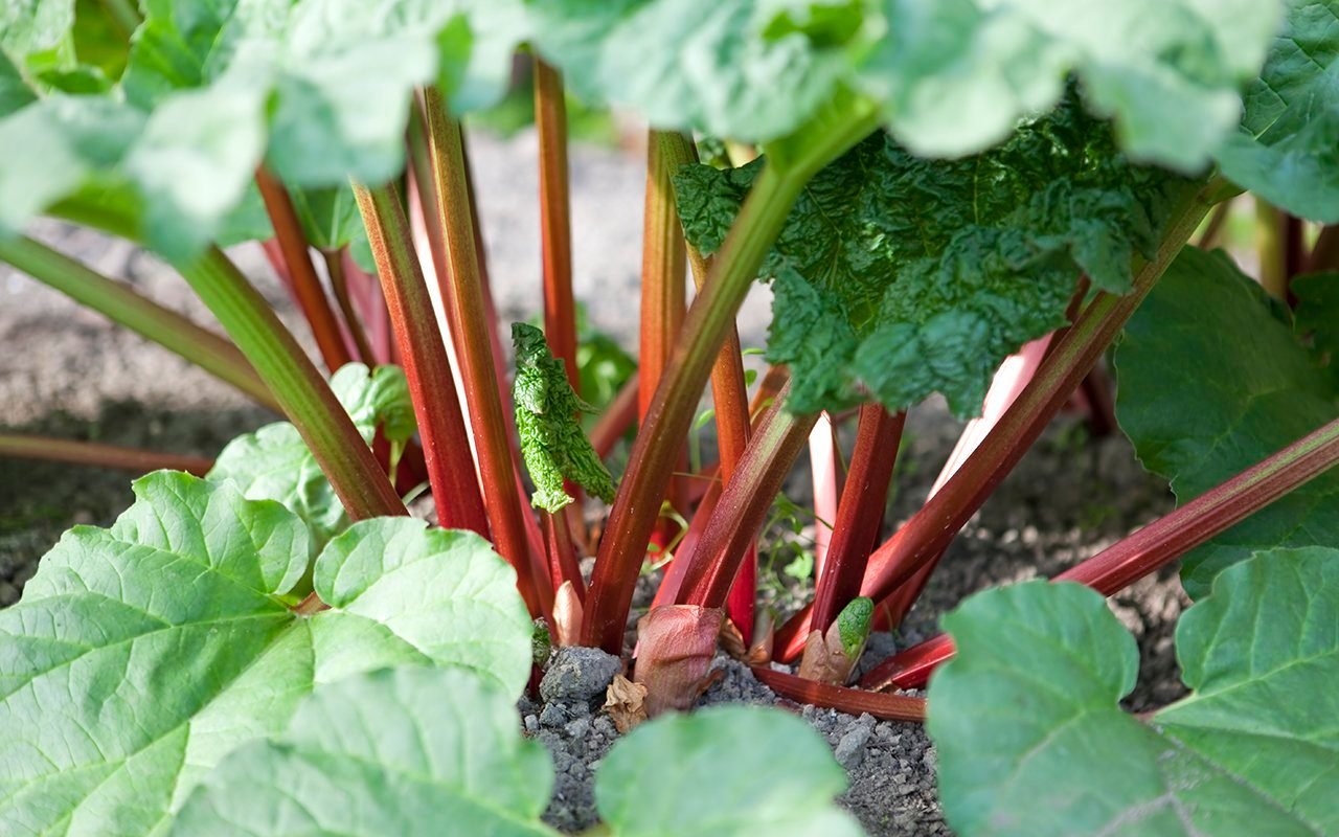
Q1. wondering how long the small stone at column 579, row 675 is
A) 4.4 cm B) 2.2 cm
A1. A)

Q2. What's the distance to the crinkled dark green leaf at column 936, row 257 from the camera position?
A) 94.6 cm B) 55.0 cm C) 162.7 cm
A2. A)

